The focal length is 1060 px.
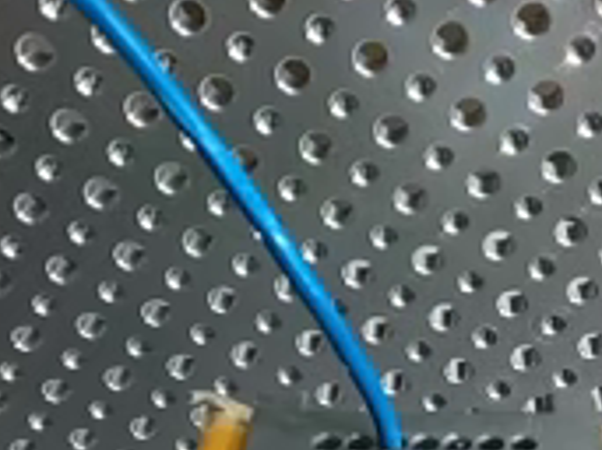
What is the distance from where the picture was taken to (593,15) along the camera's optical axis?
0.25 meters

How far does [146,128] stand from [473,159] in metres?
0.08

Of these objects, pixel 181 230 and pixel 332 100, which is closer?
pixel 332 100

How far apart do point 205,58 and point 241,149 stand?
1.01 inches

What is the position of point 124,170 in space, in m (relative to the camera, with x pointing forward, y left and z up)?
(0.286, 0.046, 0.014)

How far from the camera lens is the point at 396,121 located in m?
0.28

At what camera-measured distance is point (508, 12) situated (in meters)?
0.25

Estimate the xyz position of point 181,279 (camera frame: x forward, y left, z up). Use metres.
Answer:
(0.306, 0.034, -0.016)

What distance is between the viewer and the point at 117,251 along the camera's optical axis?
0.986ft

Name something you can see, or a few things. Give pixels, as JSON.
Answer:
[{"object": "blue cable", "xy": [202, 135]}]

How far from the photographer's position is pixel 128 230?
0.30 metres

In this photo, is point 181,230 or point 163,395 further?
point 163,395

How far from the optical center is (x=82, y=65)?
0.27 meters

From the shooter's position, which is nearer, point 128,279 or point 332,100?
point 332,100

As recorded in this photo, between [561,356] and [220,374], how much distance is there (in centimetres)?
10.1

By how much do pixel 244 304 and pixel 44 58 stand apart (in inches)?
3.32

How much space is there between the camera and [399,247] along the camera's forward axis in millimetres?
289

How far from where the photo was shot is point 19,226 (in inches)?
11.77
